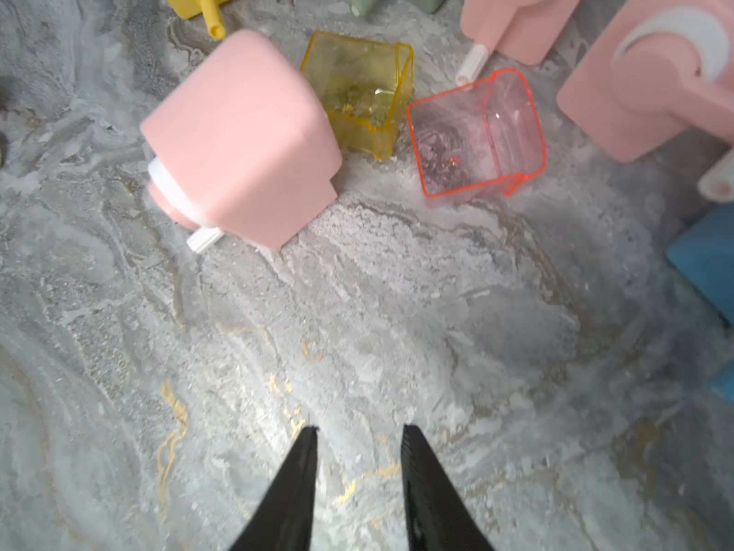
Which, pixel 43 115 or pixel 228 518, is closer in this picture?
pixel 228 518

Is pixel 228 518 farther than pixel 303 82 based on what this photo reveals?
Yes

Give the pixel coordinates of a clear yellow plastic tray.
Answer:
(360,92)

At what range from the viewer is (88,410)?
0.187 metres

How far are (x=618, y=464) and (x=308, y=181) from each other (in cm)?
20.6

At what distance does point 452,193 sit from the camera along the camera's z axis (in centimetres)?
17.0

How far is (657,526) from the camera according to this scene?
0.158m

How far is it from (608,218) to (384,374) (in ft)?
0.493

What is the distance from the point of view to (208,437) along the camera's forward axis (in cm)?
18.0

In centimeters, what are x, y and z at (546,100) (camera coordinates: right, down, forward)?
(10.7, -9.8, 18.4)

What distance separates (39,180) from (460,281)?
0.285m

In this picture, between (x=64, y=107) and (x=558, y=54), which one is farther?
(x=64, y=107)

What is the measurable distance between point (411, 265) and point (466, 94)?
0.096m

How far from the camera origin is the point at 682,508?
158 millimetres

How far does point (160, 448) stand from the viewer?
0.181 metres

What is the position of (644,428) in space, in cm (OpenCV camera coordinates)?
(14.4, 7.4, 16.3)

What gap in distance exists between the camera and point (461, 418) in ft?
0.559

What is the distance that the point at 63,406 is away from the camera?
7.40 inches
